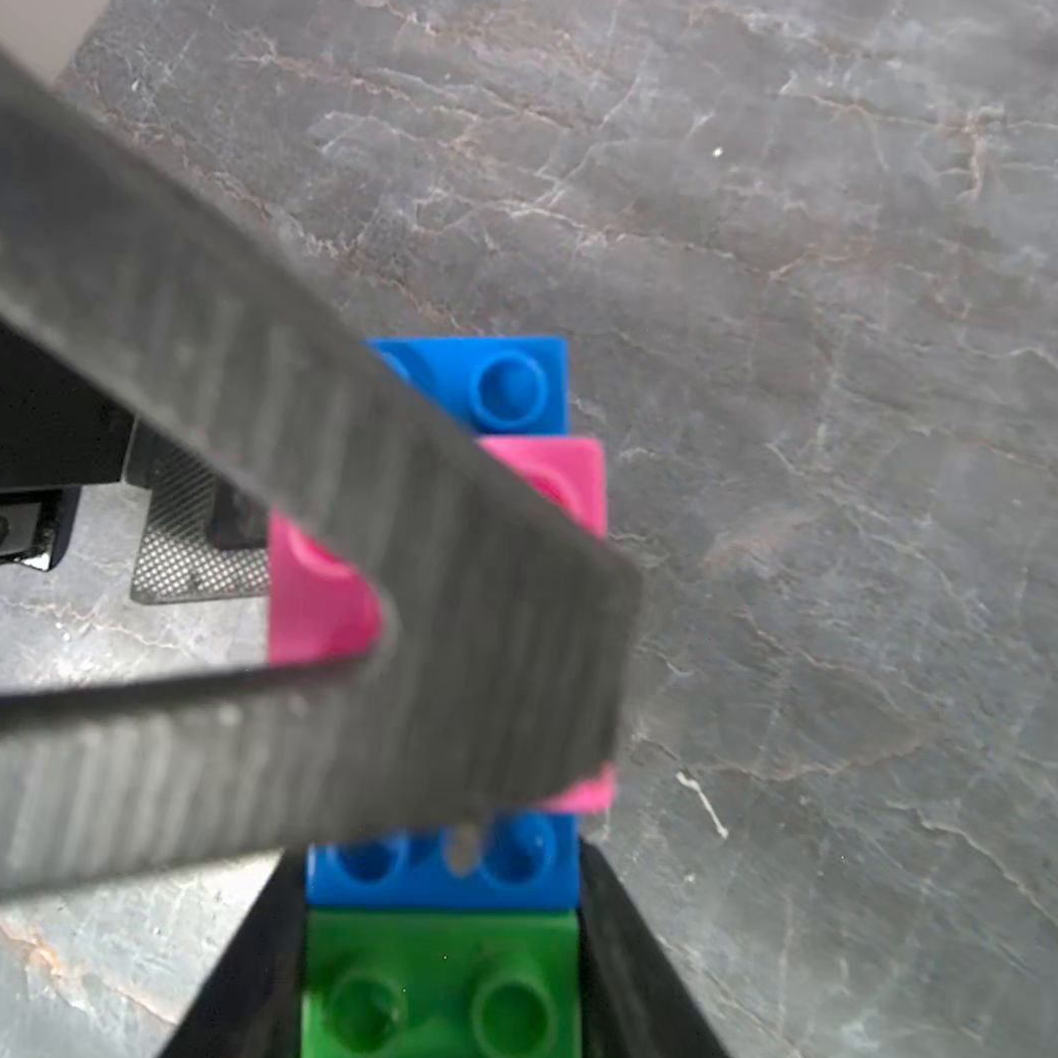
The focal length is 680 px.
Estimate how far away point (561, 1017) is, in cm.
7.2
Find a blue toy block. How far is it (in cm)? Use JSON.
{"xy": [519, 370], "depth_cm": 7.7}
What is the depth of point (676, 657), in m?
0.153
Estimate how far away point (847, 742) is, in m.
0.147
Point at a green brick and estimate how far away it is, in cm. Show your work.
Location: (432, 994)
Opposite edges: (302, 998), (579, 1002)
Apparent size = √((579 - 302)² + (1002 - 998)²) = 277 px
Real size ≈ 3.0 cm
Distance = focal length · real size / apparent size = 680 · 3.0 / 277 = 7.4 cm
